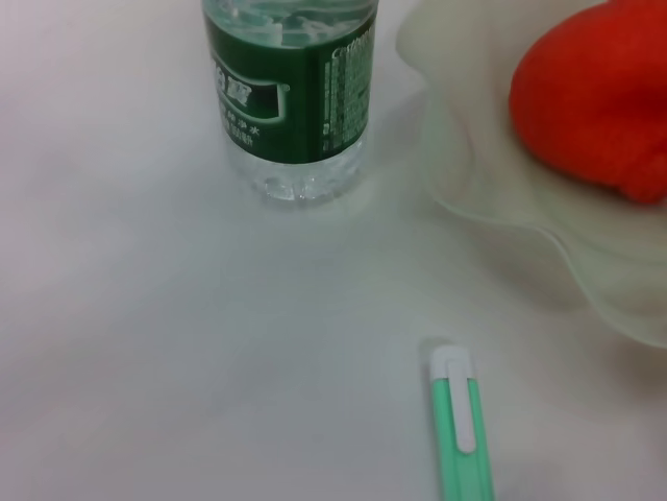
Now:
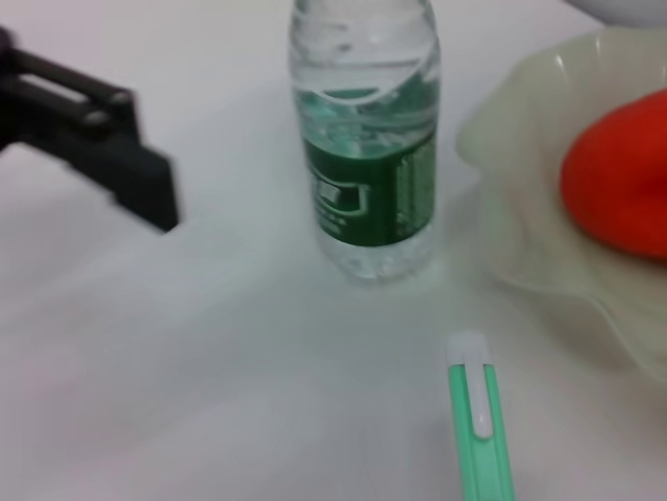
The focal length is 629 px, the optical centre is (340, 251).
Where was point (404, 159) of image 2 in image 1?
[335, 53]
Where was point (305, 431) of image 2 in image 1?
[206, 379]
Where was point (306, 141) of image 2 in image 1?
[212, 23]
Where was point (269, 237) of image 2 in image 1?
[169, 145]
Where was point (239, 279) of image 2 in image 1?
[130, 195]
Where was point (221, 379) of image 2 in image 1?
[104, 316]
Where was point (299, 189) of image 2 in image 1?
[208, 89]
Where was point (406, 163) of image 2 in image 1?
[337, 59]
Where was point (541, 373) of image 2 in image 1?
[477, 314]
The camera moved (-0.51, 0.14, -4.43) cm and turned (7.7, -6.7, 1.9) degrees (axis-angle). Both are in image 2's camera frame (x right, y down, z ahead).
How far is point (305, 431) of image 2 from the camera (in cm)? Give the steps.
In image 1: (206, 379)
Lens distortion: small
Without the rotation = (206, 379) rotated by (-7.7, 6.7, -1.9) degrees = (284, 470)
Parallax in y = 470 - 431 = 39 px
Pixels from centre = 470 - 251 = 219 px
Depth = (focal length · move down - pixels from centre · move ahead) / parallax = (629 · 0.14 - 219 · (-4.43)) / 39 = (88.06 - (-970.17)) / 39 = 1058.23 / 39 = 27.1 cm
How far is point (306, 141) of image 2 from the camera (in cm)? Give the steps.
In image 1: (212, 23)
Lens distortion: small
Without the rotation = (212, 23) rotated by (-7.7, 6.7, -1.9) degrees = (285, 121)
Parallax in x = 285 - 306 = -21 px
Pixels from centre = 285 - 340 = -55 px
Depth = (focal length · move right - pixels from centre · move ahead) / parallax = (629 · (-0.51) - (-55) · (-4.43)) / (-21) = (-320.79 - 243.65) / (-21) = -564.44 / (-21) = 26.9 cm
